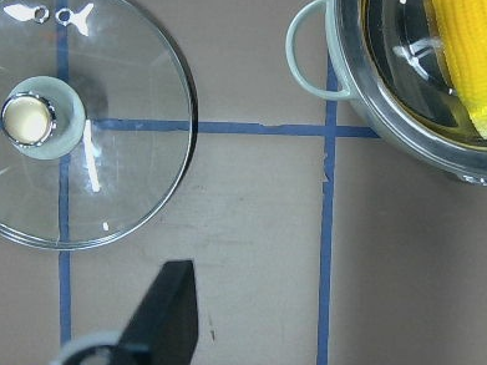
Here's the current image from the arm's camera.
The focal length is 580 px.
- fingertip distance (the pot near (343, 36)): 24.6 cm
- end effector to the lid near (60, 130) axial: 31.0 cm
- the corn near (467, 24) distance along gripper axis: 28.0 cm
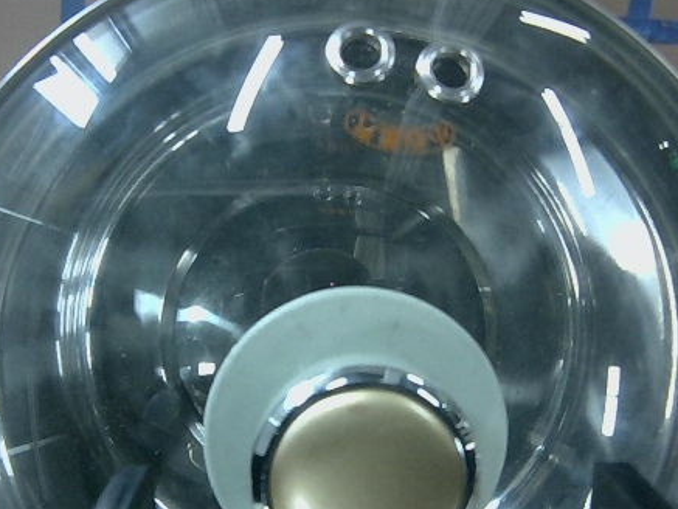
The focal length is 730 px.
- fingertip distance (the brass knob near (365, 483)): 2.2 cm
